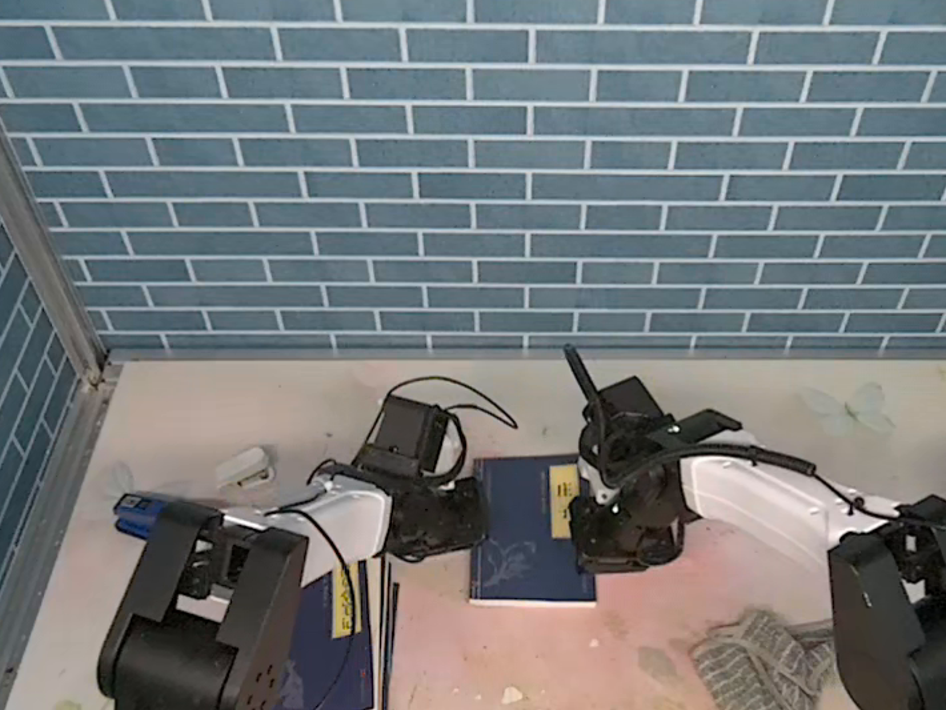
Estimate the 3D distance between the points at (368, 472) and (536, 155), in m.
0.426
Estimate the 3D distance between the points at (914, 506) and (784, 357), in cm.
68.1
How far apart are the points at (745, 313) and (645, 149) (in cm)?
27.8
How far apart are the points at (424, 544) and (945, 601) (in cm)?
46.6
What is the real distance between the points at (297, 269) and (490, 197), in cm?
25.6
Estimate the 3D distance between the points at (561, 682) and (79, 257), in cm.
74.6
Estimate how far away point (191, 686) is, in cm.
56.2
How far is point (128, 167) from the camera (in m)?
1.067
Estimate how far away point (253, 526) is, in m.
0.612
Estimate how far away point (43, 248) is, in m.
1.111
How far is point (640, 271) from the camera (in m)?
1.154
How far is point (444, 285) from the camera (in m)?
1.186
